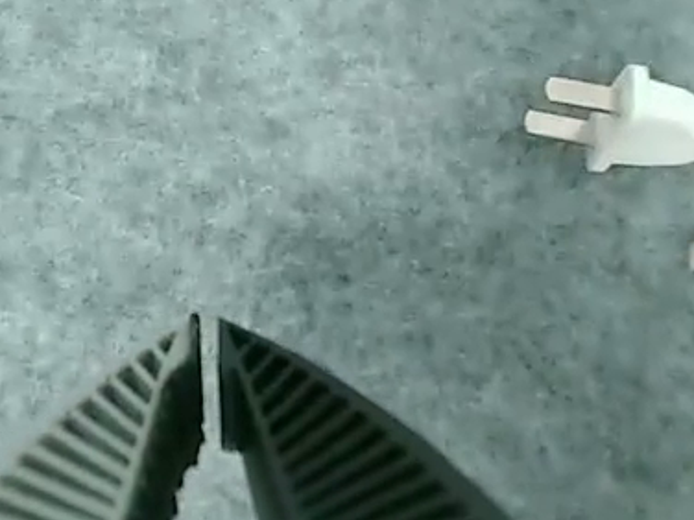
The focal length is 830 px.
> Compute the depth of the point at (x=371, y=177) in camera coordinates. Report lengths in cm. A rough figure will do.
17
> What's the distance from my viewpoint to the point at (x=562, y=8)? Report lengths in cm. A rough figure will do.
17
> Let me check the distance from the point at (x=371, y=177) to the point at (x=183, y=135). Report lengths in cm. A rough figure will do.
4
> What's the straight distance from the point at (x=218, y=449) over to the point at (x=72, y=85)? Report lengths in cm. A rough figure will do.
8
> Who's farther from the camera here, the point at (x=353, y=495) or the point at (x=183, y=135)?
point at (x=183, y=135)
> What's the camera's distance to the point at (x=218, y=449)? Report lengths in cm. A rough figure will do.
17
